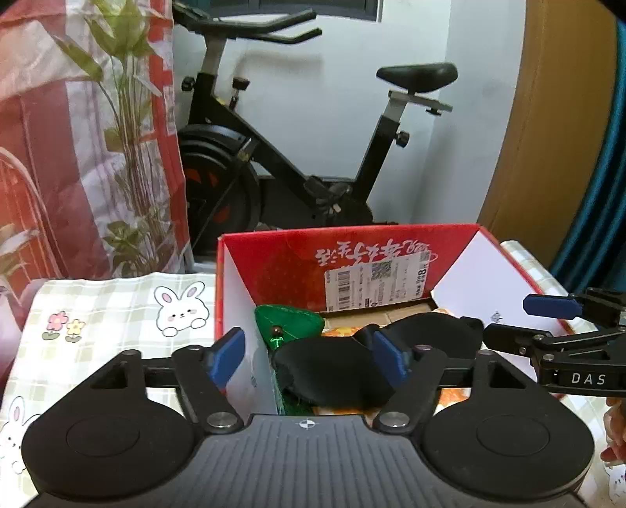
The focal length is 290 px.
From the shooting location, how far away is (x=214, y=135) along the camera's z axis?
83.7 cm

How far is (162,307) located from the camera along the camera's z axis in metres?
0.35

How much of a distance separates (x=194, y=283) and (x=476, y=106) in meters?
0.93

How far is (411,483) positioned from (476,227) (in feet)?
1.15

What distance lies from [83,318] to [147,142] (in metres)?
0.49

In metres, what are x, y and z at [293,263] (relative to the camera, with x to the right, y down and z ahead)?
(-0.014, -0.001, 0.296)

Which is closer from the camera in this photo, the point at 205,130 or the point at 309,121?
the point at 205,130

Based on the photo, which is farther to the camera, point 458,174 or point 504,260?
point 458,174

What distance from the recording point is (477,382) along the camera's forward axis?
0.07 m

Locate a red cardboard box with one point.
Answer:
[274,258]

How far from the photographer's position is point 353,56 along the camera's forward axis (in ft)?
2.93

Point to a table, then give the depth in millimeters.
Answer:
(117,313), 333 millimeters

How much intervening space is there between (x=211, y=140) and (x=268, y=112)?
32.6 cm

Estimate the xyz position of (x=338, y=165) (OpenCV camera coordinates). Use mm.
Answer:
(129, -417, 1176)

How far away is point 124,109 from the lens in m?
0.48

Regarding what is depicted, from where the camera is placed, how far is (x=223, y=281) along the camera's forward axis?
0.734 ft

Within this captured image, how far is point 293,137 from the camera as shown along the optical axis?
1.11 metres

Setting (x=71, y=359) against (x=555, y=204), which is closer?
(x=71, y=359)

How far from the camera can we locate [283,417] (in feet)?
0.20
